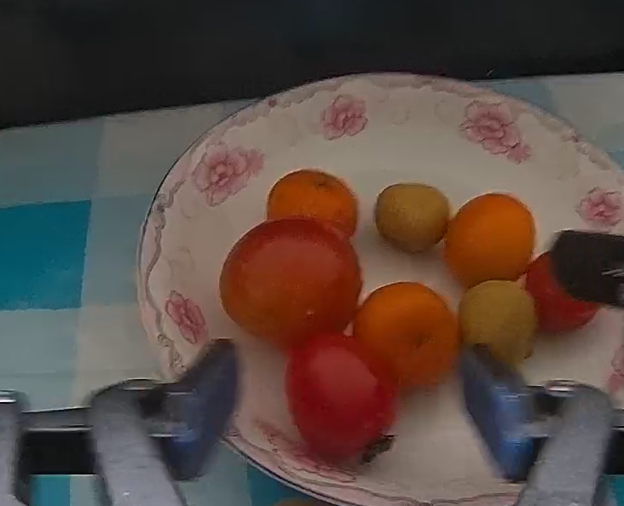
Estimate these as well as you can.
Is the camera more than 10 cm away from the spot at x=392, y=83? Write 1 for yes and 0 for no. 1
How far back from the lens is the spot at x=50, y=235 in cm? 25 cm.
Would you say the spot at x=620, y=504 lies more than 7 cm from where the camera is? Write 1 for yes and 0 for no. 1
Give me the range from the camera to the spot at x=54, y=464. I need it in cm. 10 cm.
